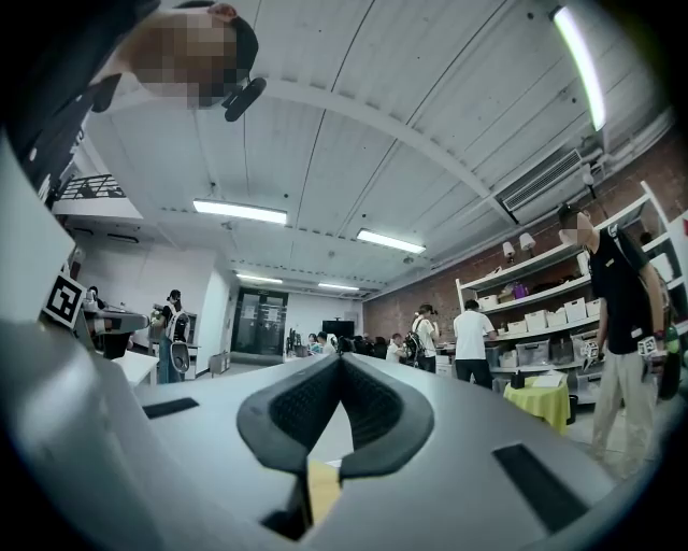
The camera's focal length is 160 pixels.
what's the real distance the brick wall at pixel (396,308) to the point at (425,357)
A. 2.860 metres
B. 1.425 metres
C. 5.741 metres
A
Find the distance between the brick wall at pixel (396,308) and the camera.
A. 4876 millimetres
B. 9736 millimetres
A
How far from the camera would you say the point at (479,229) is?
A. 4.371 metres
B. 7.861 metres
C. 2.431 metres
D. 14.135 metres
C
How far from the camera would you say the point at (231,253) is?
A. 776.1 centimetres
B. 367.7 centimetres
B
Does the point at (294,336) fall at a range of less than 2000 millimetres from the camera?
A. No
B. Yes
A
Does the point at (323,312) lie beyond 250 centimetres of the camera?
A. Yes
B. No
A
